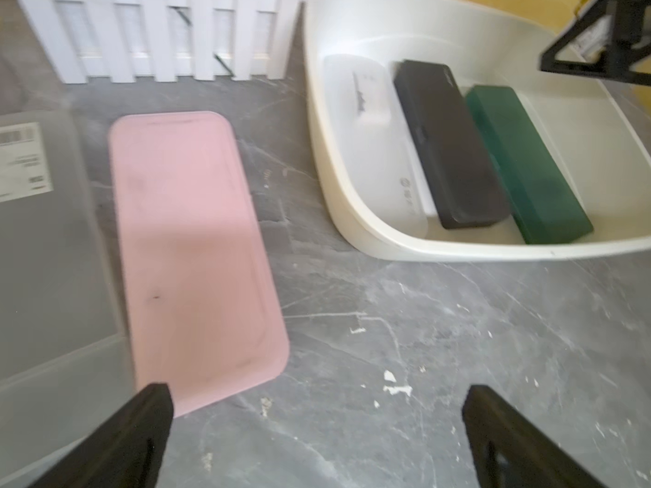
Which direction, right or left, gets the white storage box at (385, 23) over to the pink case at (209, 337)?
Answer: Left.
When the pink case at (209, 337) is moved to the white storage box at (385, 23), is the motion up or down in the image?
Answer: Up.
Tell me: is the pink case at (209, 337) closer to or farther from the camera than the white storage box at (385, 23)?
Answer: Closer.
